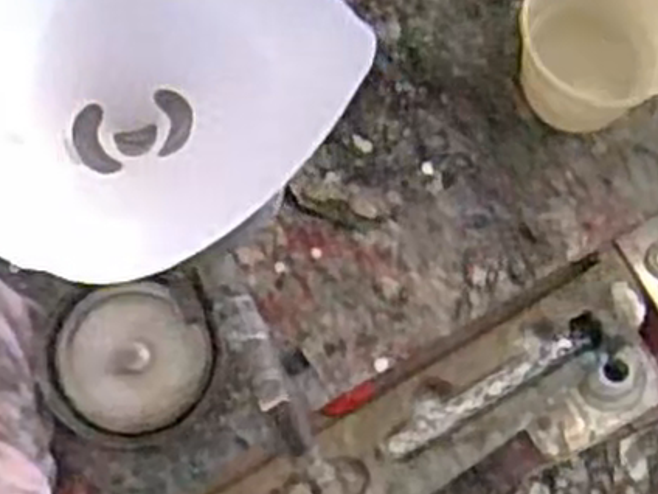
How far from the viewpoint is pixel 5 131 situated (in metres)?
0.379

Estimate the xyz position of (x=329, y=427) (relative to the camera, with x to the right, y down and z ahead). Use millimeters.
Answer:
(1, 115, 710)

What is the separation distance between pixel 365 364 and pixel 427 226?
0.297 feet

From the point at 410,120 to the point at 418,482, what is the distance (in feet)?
0.734

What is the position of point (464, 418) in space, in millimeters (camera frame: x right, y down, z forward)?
(88, 111, 718)

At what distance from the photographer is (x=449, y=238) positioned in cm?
67.0

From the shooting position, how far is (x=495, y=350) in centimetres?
71.9

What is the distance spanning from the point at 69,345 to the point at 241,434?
4.21 inches

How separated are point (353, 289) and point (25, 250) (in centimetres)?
34.9

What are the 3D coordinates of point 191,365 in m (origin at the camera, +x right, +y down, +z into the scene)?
(-0.077, 0.068, 0.651)

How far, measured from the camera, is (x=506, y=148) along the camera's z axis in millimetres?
685

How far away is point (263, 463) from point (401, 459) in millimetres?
86

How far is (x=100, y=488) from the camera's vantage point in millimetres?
650

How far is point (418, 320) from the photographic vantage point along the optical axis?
665mm

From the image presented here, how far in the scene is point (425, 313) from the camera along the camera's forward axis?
66.6 cm

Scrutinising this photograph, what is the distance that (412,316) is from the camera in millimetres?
665

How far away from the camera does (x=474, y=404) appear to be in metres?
0.719
